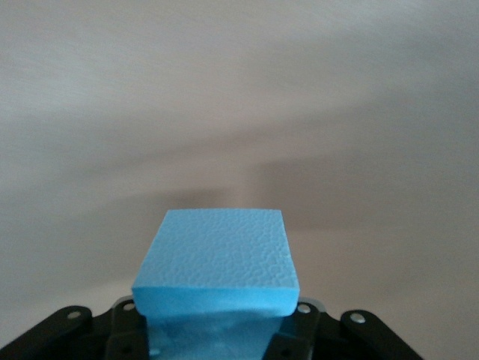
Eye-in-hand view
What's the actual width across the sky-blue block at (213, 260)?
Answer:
~62 millimeters.
